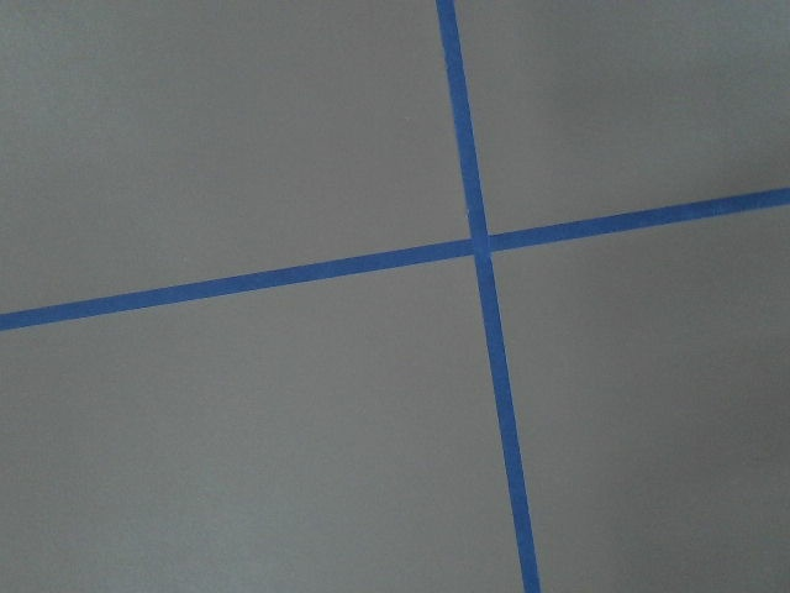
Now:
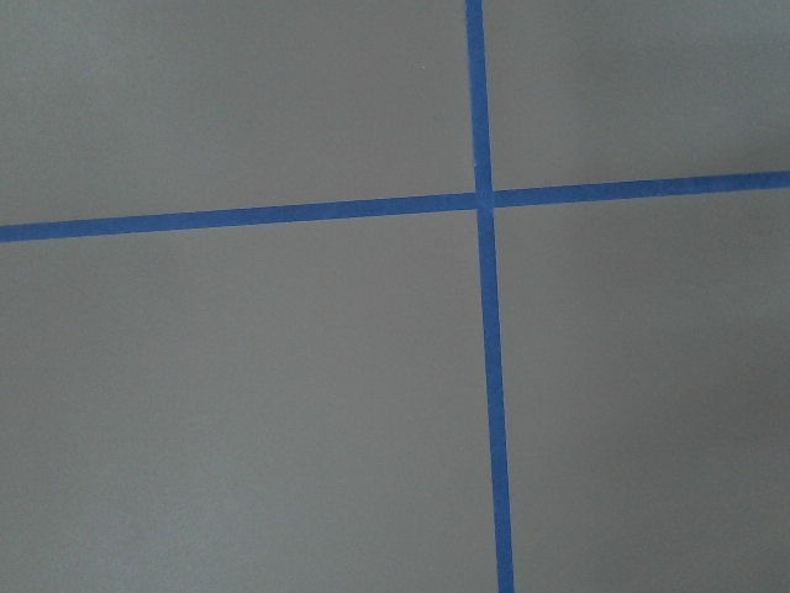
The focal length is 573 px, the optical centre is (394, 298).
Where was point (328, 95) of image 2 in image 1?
[314, 155]
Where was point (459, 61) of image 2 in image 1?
[443, 107]
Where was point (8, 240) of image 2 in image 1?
[6, 328]
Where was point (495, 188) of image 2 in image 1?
[491, 232]
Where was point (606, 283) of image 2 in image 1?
[612, 317]
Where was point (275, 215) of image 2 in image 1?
[272, 279]
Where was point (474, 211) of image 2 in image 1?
[471, 257]
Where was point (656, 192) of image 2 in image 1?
[654, 221]
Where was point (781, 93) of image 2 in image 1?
[774, 109]
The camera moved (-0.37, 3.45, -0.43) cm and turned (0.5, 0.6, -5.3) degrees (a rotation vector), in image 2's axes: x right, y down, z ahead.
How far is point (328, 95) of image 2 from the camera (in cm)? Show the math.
Match in image 1: (314, 155)
Lens distortion: small
Corrected for the turn = (314, 155) rotated by (-0.5, -0.6, 5.3) degrees = (321, 153)
Parallax in y = 153 − 95 = 58 px
Pixels from centre = 153 − 298 = -145 px
Depth = (focal length × move down − pixels from centre × move ahead) ÷ parallax = (573 × 3.45 − (-145) × (-0.43)) ÷ 58 = (1976.85 − 62.35) ÷ 58 = 1914.5 ÷ 58 = 33.0 cm
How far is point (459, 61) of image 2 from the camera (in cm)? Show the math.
Match in image 1: (443, 107)
Lens distortion: small
Corrected for the turn = (443, 107) rotated by (-0.5, -0.6, 5.3) degrees = (454, 118)
Parallax in y = 118 − 61 = 57 px
Pixels from centre = 118 − 298 = -180 px
Depth = (focal length × move down − pixels from centre × move ahead) ÷ parallax = (573 × 3.45 − (-180) × (-0.43)) ÷ 57 = (1976.85 − 77.4) ÷ 57 = 1899.45 ÷ 57 = 33.3 cm
